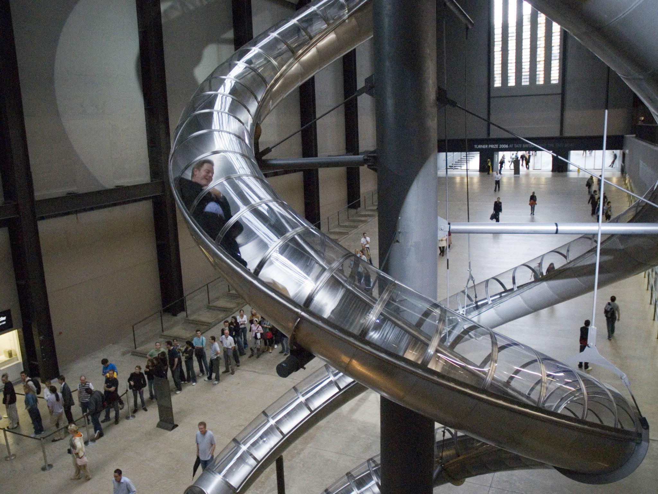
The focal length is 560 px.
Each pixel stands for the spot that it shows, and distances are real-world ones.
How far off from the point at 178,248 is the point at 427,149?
1466 cm

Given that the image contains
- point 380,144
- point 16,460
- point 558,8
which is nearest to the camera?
point 558,8

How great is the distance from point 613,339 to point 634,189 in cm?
1563

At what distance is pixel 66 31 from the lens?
15602 mm

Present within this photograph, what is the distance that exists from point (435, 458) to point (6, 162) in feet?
40.1

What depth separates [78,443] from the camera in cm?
1027

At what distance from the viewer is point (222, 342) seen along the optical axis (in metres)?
14.8

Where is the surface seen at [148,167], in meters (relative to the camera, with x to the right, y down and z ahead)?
(-6.07, -2.69, 18.88)

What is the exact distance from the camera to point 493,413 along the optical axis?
429 centimetres

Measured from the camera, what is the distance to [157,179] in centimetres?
1884

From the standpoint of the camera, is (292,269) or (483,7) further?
(483,7)

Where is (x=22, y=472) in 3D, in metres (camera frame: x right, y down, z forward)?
(-5.94, 4.37, 10.88)

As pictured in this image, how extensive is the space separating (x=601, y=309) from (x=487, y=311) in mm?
8784

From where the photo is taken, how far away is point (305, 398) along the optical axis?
877cm

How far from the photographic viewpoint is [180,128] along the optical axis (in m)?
7.37

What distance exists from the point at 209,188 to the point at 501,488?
24.7 ft

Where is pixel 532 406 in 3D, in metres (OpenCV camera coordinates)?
(1.58, 1.23, 4.34)

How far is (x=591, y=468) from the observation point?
4820 mm

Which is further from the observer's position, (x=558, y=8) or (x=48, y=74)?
(x=48, y=74)

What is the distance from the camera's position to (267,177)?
24.7 metres

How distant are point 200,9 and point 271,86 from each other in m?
13.8

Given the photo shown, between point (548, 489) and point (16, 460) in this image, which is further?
point (16, 460)

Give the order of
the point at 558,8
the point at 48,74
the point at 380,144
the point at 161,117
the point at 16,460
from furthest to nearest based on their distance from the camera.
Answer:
1. the point at 161,117
2. the point at 48,74
3. the point at 16,460
4. the point at 380,144
5. the point at 558,8
